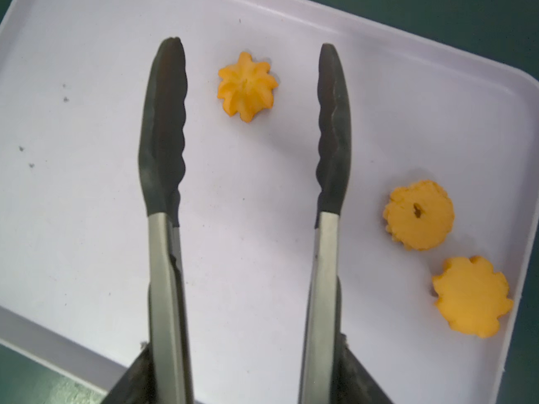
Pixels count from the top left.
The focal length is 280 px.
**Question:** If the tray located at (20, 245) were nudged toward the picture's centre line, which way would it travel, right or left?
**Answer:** right

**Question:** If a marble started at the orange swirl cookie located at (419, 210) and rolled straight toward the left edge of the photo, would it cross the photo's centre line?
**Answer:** yes

